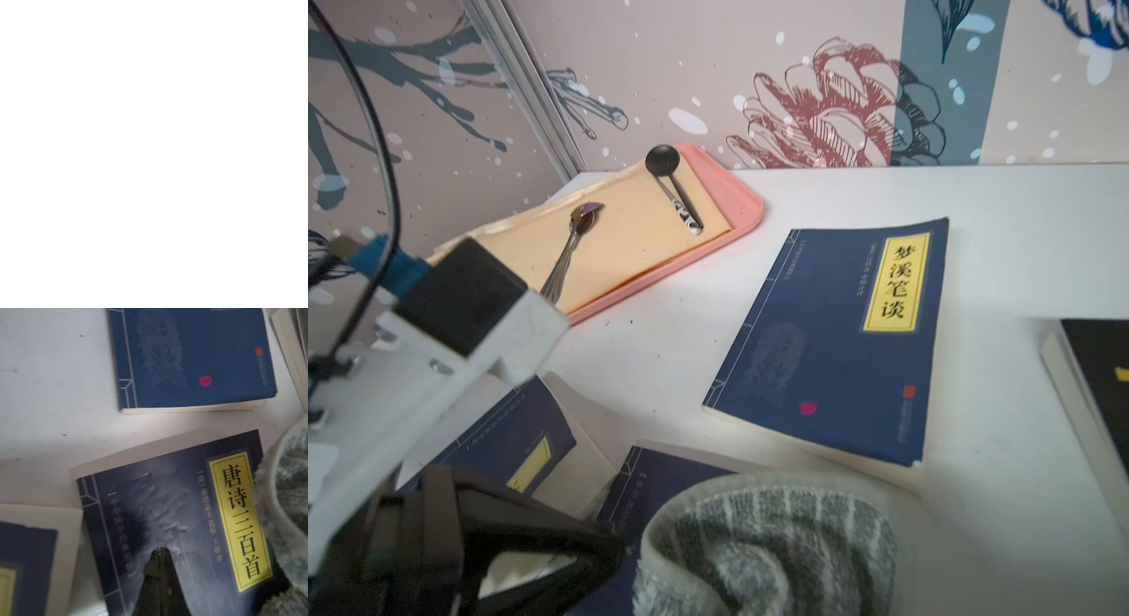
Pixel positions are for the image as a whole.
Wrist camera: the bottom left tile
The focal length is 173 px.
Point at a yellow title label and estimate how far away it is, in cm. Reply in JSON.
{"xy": [239, 521], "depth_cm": 12.2}
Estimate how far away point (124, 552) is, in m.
0.104
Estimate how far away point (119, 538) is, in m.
0.104
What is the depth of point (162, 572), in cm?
7.6
